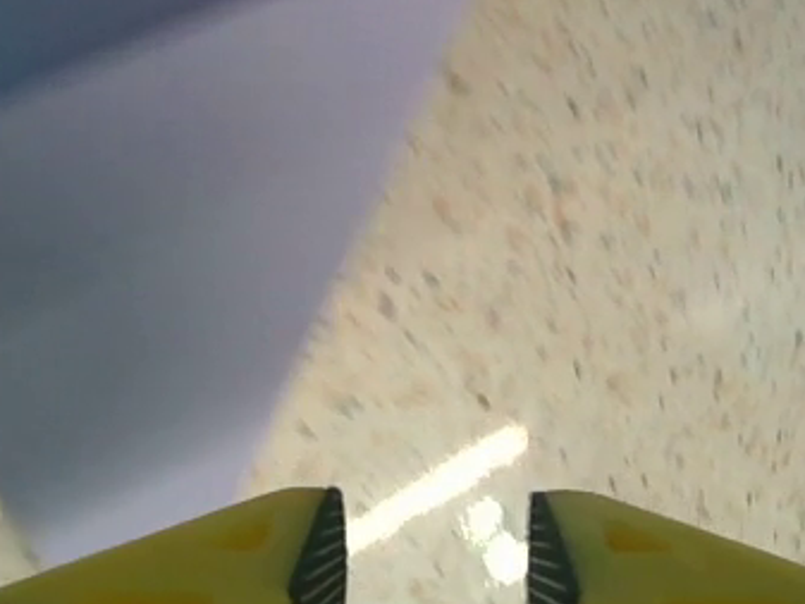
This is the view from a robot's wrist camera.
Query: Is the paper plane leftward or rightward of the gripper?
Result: Left.
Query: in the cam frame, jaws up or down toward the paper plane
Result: Up.
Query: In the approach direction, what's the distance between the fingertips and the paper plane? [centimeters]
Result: 7.4 cm.
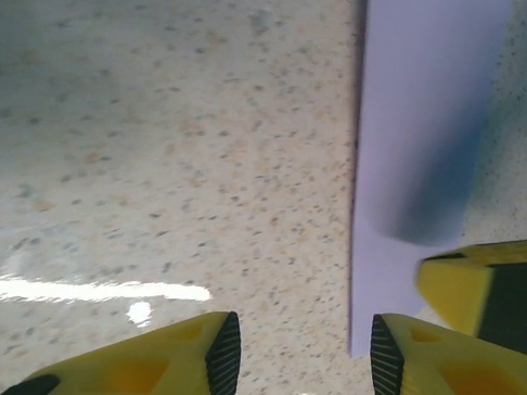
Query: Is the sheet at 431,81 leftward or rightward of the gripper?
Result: Right.
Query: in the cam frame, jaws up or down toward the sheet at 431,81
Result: Up.
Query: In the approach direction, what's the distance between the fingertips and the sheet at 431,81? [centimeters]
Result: 14.2 cm.
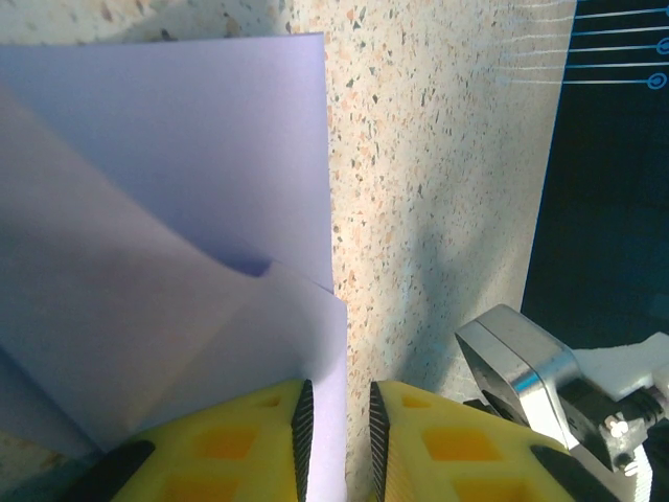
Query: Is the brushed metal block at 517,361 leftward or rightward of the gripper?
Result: Right.
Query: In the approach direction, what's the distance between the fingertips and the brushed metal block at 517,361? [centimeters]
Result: 3.6 cm.
